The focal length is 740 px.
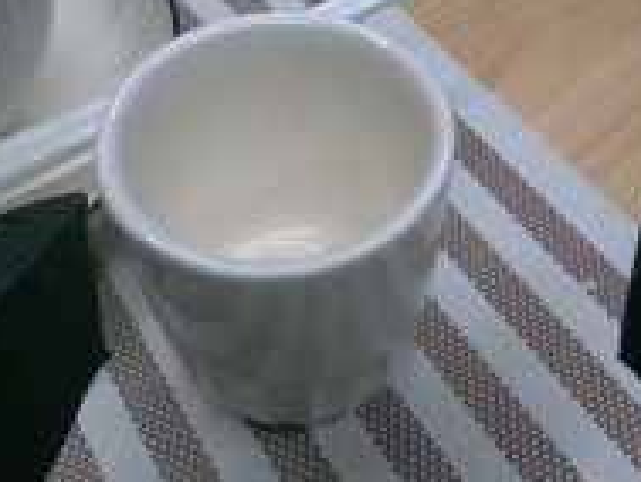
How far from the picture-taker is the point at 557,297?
0.188m

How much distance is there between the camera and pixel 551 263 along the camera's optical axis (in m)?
0.194

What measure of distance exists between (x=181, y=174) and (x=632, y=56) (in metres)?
0.160

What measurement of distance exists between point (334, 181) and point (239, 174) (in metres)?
0.022

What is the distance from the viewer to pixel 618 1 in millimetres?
255

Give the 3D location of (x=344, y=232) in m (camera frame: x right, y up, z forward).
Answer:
(0.006, 0.002, 0.178)

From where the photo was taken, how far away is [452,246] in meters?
0.199

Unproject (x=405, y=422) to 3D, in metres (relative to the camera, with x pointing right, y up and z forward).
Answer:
(0.020, -0.042, 0.170)

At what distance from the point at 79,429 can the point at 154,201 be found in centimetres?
6.2

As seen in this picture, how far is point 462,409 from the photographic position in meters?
0.172

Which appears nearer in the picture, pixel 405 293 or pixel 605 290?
pixel 405 293

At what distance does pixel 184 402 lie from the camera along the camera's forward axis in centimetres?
17.6

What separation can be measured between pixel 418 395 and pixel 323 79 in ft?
0.250

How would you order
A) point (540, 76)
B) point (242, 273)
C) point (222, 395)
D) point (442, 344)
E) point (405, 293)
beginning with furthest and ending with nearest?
point (540, 76) → point (442, 344) → point (222, 395) → point (405, 293) → point (242, 273)

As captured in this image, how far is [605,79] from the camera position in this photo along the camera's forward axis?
0.234 metres

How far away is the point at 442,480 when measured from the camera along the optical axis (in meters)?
0.162

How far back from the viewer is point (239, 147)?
0.166 m

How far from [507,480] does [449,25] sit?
155 millimetres

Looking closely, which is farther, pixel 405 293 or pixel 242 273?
pixel 405 293

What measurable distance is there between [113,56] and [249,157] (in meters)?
0.087

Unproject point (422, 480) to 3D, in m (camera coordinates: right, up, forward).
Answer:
(0.023, -0.053, 0.162)

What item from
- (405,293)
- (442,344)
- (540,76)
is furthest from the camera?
(540,76)

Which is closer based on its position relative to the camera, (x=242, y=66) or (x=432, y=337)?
(x=242, y=66)
